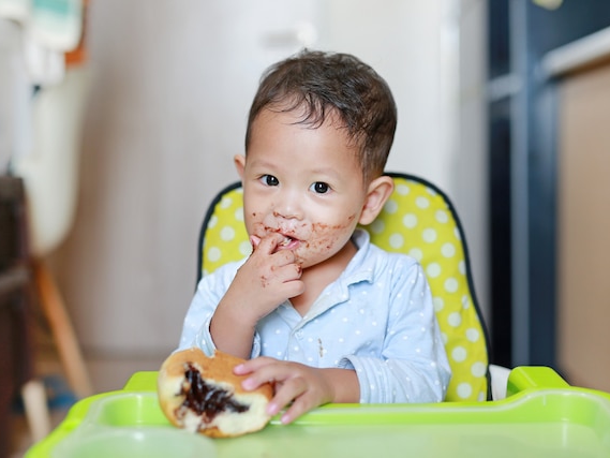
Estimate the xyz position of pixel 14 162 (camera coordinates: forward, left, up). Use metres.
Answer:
(2.06, 0.77, 0.18)

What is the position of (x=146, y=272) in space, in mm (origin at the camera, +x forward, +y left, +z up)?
(3065, 629, -174)

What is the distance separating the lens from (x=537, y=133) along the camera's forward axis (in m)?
2.19

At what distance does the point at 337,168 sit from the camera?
3.06 feet

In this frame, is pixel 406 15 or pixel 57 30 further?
pixel 406 15

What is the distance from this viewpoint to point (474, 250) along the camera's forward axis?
275 centimetres

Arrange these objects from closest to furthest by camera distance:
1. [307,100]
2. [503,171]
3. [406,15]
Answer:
[307,100] → [503,171] → [406,15]

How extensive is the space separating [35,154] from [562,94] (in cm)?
145

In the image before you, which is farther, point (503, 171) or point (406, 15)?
point (406, 15)

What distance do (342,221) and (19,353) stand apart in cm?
138

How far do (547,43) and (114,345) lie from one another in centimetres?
197

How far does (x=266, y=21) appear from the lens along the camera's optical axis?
301cm

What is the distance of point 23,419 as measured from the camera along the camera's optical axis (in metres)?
2.25

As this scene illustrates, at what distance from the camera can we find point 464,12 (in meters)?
2.74

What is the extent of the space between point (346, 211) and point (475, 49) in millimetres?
1901

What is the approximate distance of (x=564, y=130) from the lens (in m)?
2.12

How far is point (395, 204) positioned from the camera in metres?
1.19

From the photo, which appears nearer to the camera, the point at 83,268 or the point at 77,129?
the point at 77,129

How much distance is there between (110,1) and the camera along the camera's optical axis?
300 cm

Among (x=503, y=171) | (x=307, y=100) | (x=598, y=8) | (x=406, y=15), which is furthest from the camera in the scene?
(x=406, y=15)

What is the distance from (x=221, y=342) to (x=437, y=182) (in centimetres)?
217

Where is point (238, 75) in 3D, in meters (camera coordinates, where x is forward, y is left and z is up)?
(3.02, 0.26, 0.60)

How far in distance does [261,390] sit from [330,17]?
2480 mm
